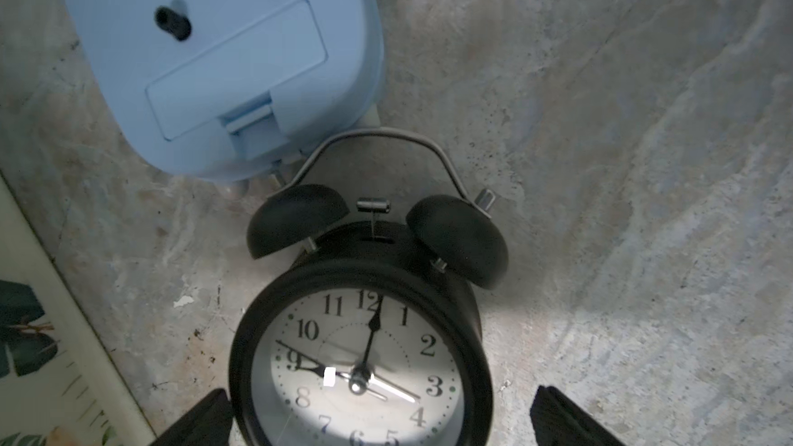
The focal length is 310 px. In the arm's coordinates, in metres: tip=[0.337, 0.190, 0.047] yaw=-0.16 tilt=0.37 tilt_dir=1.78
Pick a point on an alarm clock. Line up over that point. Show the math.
Alarm clock: at (362, 391)
Going straight down, the gripper lands at: (381, 395)
Offset right in the picture ~ -0.005 m
Offset up in the picture ~ 0.002 m
Picture right, in the arm's axes = (cos(yaw), sin(yaw)) = (cos(-0.16), sin(-0.16)) = (0.987, -0.159)
Picture up, in the arm's axes = (-sin(yaw), cos(yaw)) = (0.159, 0.987)
Move = offset right * picture right + offset up * picture up = -0.005 * (0.987, -0.159) + 0.002 * (0.159, 0.987) = (-0.005, 0.003) m
Goal = tip + move = (0.337, 0.190) + (-0.005, 0.003) = (0.332, 0.193) m
Distance to move = sqrt((-0.005)**2 + 0.003**2) = 0.006 m
Lined up to begin with (within 0.02 m)? 0.006 < 0.02, so yes
